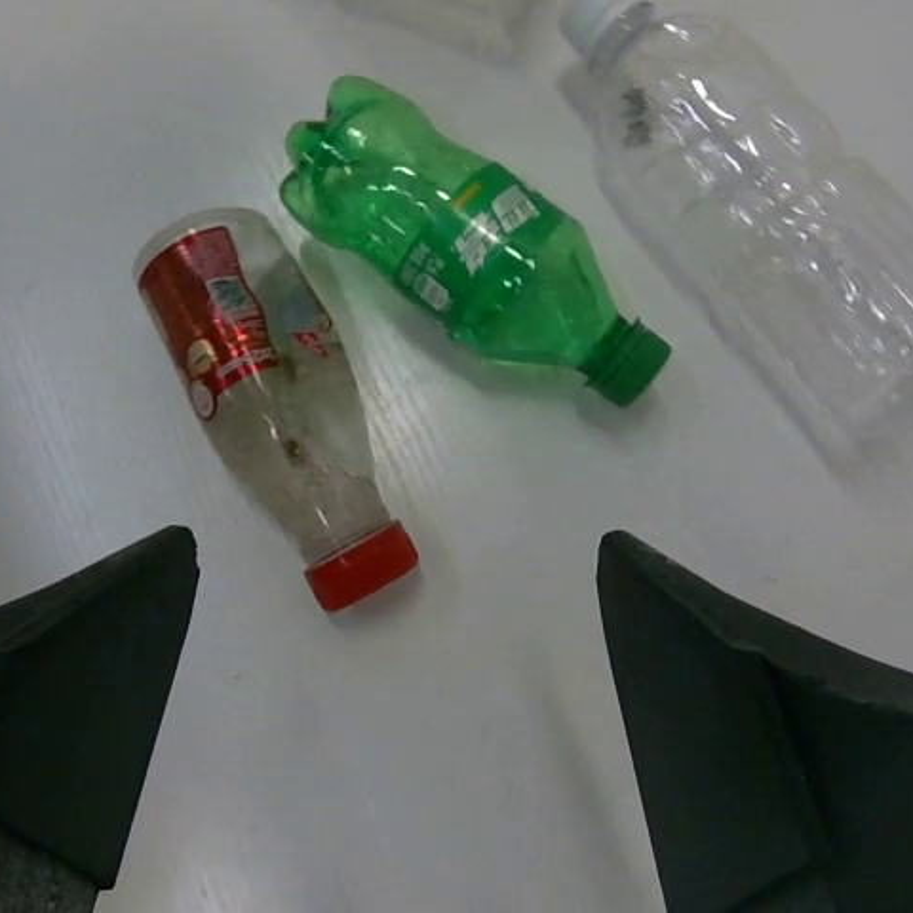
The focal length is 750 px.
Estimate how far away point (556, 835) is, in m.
0.274
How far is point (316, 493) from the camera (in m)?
0.258
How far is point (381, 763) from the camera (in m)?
0.278
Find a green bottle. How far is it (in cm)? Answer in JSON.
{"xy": [453, 229], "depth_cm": 25.7}
